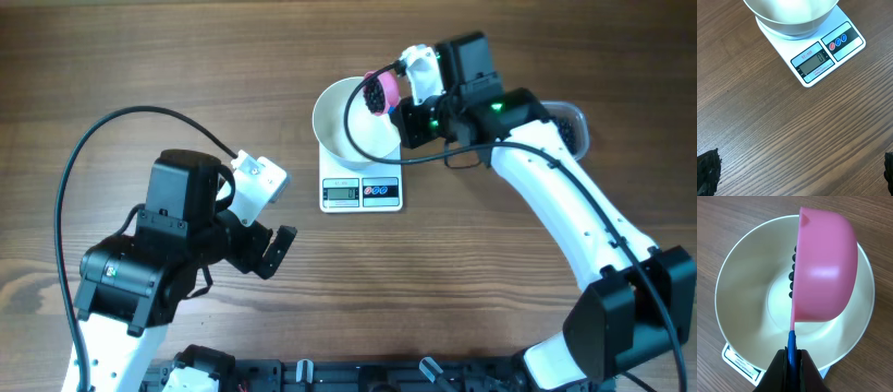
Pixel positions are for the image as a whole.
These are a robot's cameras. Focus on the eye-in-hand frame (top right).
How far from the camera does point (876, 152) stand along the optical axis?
314 mm

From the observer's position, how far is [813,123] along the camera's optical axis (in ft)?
1.08

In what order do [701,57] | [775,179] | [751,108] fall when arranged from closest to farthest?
[775,179], [751,108], [701,57]

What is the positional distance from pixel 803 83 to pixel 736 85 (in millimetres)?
132

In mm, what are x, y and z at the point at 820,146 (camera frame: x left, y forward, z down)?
(-48, 322, 88)

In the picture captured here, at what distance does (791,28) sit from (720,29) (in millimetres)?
184

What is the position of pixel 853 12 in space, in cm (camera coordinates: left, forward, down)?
(-12.4, 36.4, -18.0)

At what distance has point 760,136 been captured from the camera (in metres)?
0.33

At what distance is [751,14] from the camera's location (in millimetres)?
376

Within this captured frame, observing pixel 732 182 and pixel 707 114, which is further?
pixel 707 114

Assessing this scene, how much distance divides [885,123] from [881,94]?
57 mm

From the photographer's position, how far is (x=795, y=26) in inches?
10.42

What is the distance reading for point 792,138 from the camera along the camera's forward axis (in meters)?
0.33

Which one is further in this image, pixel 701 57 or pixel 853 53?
pixel 701 57

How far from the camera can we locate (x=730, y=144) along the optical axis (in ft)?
1.09

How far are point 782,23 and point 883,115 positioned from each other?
243 mm

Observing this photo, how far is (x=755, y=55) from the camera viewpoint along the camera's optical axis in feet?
1.18

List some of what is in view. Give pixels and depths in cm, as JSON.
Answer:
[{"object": "grey display", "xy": [812, 58], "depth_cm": 33.0}, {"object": "brown wooden table", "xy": [740, 119], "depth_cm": 33.8}]
